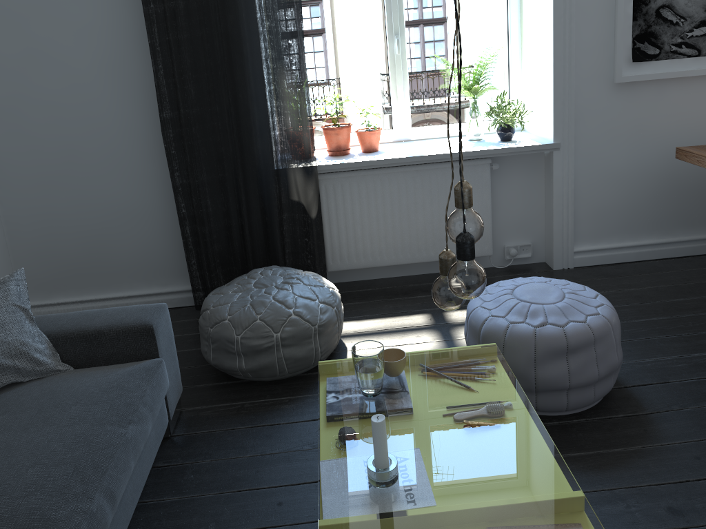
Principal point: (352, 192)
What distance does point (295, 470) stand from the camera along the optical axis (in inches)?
82.9

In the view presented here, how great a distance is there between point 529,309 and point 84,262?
2490 mm

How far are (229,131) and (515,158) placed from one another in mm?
1657

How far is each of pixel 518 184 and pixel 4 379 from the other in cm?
276

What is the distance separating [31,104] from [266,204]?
136 centimetres

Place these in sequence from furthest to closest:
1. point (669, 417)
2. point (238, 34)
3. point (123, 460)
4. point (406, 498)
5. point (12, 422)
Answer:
point (406, 498)
point (238, 34)
point (669, 417)
point (12, 422)
point (123, 460)

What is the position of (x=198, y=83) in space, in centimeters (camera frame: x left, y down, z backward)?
(79, -56, -312)

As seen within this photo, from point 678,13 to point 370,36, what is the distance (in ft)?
5.65

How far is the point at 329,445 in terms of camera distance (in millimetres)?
10947

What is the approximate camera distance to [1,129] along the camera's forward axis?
3.27 metres

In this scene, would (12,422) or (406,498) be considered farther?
(406,498)

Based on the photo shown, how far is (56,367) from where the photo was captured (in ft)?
7.10

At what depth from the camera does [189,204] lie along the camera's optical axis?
3290 millimetres

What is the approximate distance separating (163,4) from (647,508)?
2893 mm

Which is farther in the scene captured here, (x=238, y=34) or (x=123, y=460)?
(x=238, y=34)

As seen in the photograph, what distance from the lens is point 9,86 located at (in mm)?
3216

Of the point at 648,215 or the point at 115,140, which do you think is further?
the point at 648,215

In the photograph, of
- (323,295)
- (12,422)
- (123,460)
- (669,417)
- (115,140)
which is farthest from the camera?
(115,140)

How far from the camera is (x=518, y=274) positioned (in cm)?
360

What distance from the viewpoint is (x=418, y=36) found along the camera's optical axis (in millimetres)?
3745

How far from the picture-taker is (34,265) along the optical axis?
11.4ft

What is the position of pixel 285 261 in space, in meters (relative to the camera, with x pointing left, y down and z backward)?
(0.38, 0.39, -3.40)

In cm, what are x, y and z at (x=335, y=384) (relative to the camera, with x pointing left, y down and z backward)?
(33, 357, -1130)
